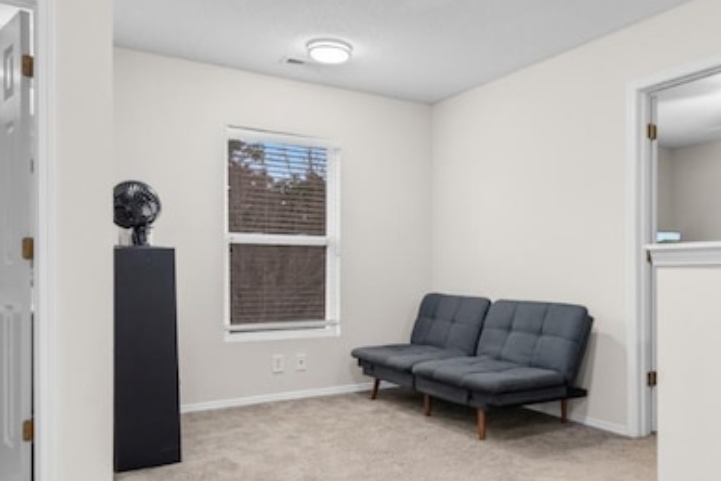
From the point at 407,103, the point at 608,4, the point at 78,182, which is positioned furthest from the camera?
the point at 407,103

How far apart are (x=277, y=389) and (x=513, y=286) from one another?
199cm

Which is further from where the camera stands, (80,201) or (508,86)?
(508,86)

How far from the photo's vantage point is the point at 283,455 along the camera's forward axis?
11.2ft

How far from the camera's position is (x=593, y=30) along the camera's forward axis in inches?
149

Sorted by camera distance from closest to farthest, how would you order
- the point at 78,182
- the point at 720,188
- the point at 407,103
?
the point at 78,182 < the point at 407,103 < the point at 720,188

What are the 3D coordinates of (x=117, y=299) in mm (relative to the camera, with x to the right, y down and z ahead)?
(-1179, 300, 3228)

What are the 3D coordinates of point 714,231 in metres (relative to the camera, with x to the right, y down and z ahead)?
(4.27, -0.12, 6.94)

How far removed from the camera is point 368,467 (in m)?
3.16

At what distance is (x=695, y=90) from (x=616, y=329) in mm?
2520

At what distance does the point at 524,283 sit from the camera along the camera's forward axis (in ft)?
14.8

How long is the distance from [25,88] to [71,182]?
43cm

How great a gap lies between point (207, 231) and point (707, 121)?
5.01 m

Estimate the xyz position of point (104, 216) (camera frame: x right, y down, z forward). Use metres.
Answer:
(-1.06, -0.10, 2.79)

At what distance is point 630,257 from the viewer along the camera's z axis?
11.9 feet

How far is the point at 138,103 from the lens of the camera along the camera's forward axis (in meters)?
4.54

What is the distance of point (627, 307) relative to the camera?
12.0ft

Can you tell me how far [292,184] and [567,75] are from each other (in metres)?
2.30

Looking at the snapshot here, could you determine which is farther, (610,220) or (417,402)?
(417,402)

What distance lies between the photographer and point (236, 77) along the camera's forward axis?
4872 mm

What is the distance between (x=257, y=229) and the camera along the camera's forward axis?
4.98 metres

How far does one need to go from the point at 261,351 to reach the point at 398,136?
2.19 meters
